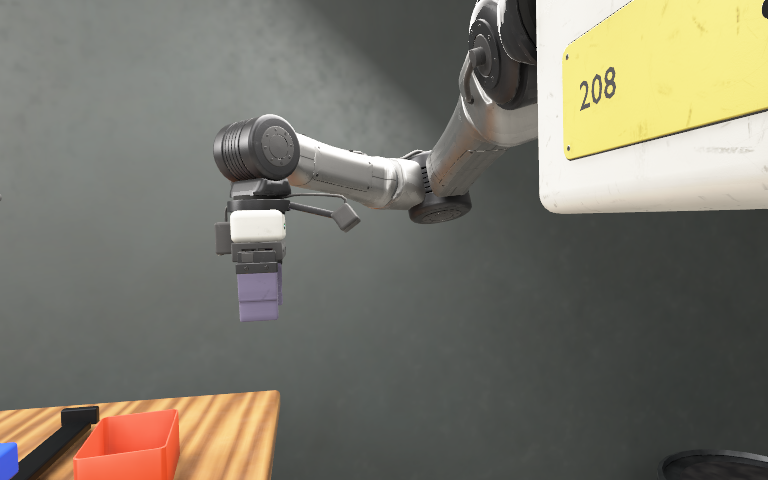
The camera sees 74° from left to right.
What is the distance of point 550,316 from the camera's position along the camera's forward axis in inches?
67.30

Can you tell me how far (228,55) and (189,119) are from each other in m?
0.226

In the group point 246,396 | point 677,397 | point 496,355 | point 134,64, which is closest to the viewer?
point 246,396

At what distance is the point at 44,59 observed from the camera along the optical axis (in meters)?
1.448

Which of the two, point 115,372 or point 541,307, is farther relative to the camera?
point 541,307

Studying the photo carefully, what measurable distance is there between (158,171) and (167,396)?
0.673m

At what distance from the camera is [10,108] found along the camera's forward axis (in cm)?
143.7

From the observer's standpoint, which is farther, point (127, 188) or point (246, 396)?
point (127, 188)

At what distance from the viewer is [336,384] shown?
160.1 centimetres

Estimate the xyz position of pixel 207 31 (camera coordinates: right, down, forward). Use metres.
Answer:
(-0.527, -0.623, 1.516)

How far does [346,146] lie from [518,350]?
87.8cm

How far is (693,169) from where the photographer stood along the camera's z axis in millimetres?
214

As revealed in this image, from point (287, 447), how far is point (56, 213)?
0.975 meters

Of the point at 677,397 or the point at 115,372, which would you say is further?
the point at 677,397

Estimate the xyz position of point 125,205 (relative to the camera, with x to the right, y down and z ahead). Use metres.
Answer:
(-0.760, -0.101, 1.491)

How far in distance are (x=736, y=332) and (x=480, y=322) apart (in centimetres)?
96.4

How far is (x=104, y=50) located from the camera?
1.472 m

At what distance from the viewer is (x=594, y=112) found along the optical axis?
28.3cm

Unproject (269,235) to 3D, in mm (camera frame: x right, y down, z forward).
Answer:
(-121, -5, 534)

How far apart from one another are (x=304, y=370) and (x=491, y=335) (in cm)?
61.8

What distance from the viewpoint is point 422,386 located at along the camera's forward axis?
5.397 feet

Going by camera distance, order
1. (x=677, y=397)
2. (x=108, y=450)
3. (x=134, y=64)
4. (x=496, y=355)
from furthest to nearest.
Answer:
(x=677, y=397), (x=496, y=355), (x=134, y=64), (x=108, y=450)

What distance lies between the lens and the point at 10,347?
1.451 m
